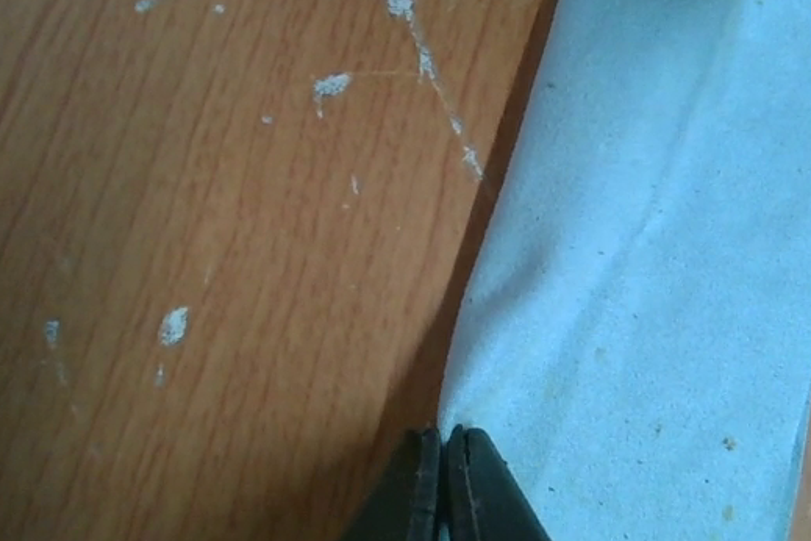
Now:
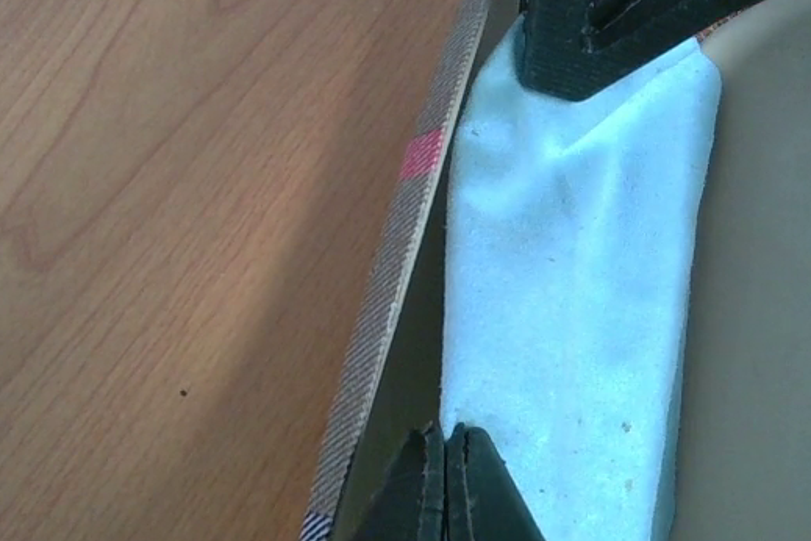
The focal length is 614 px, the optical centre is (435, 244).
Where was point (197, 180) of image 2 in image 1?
out of view
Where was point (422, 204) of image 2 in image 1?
moved
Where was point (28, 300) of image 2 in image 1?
out of view
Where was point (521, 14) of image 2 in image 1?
moved
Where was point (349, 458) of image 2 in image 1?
moved
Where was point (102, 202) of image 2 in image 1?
out of view
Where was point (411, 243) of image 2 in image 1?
moved
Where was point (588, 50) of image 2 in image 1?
moved
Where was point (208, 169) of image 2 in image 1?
out of view
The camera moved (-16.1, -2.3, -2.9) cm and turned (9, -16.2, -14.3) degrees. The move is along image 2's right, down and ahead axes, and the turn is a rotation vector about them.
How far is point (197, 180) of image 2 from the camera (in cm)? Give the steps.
In image 1: out of view, so can't triangulate
Depth ~ 16.8 cm
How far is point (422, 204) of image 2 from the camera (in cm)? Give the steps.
In image 1: it moved, so can't triangulate
Depth ~ 10.6 cm
